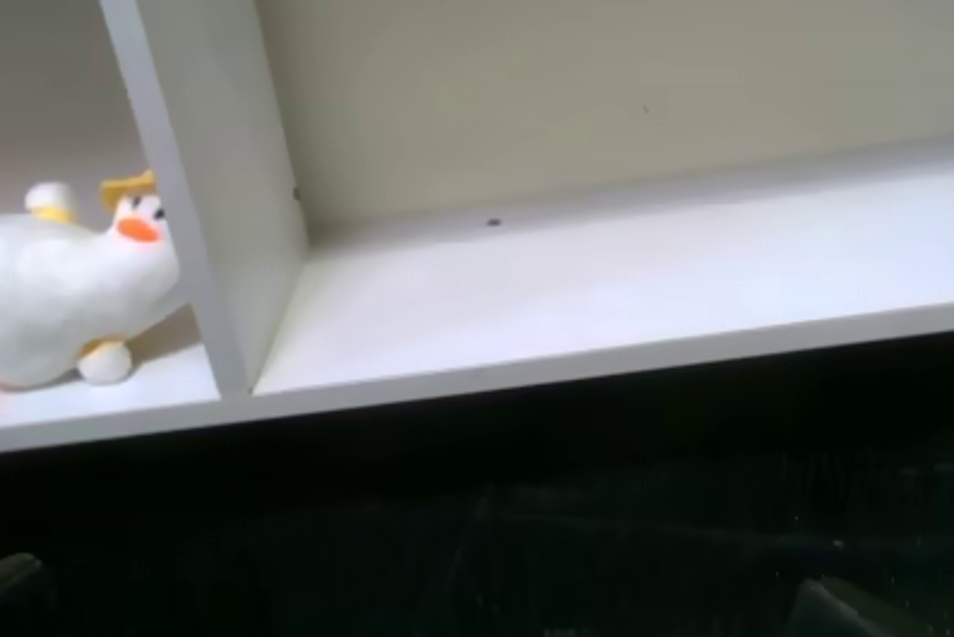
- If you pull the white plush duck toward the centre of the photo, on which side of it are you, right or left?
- right
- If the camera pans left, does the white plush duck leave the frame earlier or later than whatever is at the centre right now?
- later
